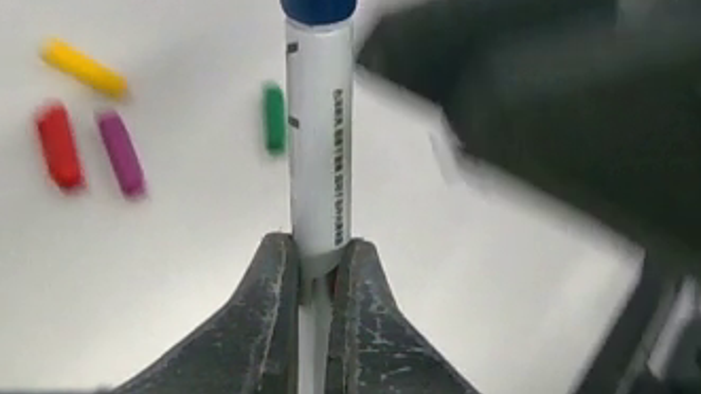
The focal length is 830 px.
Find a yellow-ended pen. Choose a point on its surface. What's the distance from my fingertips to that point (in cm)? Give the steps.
Where the fingertips would meet: at (369, 267), depth: about 14.9 cm
Yellow-ended pen: at (56, 51), depth: about 39.3 cm
Forward = object depth - fingertip depth = 39.3 - 14.9 = 24.4 cm
Right of the fingertips: about -14.7 cm
Down from the fingertips: about -7.1 cm
Straight-line distance = sqrt(forward^2 + right^2 + down^2) = sqrt(24.4^2 + (-14.7)^2 + (-7.1)^2) = 29.4 cm
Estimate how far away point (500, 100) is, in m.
0.101
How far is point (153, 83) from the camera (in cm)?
42.7
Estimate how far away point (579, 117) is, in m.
0.105
